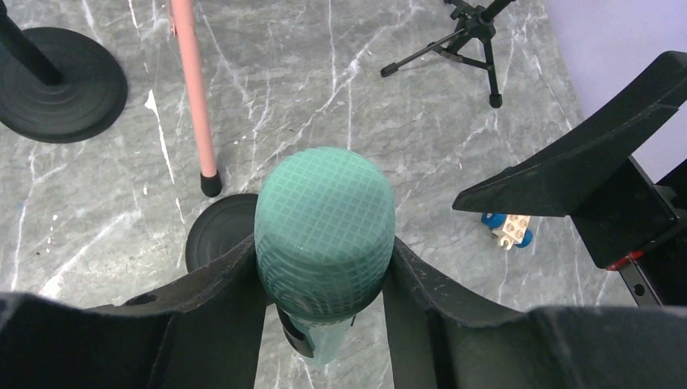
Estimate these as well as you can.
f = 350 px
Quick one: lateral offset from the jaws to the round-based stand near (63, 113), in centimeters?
left 24.7 cm

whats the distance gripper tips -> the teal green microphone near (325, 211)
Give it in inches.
2.0 in

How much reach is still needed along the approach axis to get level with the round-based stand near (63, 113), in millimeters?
172 mm

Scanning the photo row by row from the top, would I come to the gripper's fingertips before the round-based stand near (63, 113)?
no

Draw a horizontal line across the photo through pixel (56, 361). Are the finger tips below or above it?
above

